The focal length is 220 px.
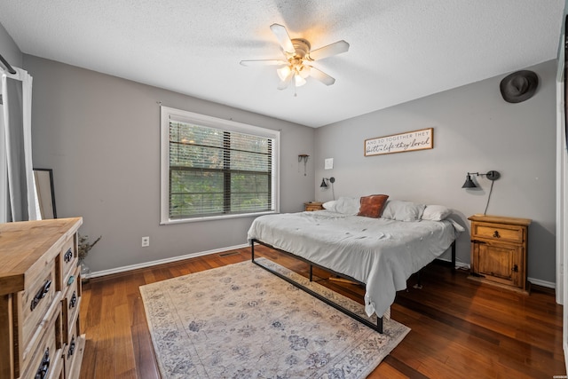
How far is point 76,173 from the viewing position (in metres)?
2.51

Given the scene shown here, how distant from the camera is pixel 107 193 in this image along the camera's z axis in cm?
269

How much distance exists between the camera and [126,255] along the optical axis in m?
2.80

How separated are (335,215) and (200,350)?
95.7 inches

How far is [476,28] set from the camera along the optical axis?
6.07 ft

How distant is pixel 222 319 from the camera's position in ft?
6.01

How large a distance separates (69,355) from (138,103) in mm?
2754

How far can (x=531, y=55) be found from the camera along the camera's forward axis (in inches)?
88.0

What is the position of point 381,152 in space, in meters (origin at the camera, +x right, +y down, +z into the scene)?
(1.67, -0.64, 3.77)

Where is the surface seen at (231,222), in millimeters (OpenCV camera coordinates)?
(-903, 561, 3750)

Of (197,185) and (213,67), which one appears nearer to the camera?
(213,67)

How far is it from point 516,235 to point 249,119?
3.88m

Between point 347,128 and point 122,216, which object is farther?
point 347,128

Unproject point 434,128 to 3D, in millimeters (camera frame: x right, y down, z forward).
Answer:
(2186, -890, 3188)

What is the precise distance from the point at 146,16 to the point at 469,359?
11.1 ft

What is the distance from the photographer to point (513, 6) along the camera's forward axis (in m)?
1.63

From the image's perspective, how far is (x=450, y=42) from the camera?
6.63ft

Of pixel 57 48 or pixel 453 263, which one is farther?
pixel 453 263

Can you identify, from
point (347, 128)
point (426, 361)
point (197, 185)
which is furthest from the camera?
point (347, 128)

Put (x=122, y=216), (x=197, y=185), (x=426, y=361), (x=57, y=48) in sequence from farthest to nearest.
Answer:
(x=197, y=185)
(x=122, y=216)
(x=57, y=48)
(x=426, y=361)

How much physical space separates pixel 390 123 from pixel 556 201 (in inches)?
84.0

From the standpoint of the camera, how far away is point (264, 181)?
14.0ft

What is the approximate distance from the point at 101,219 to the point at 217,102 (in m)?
2.27
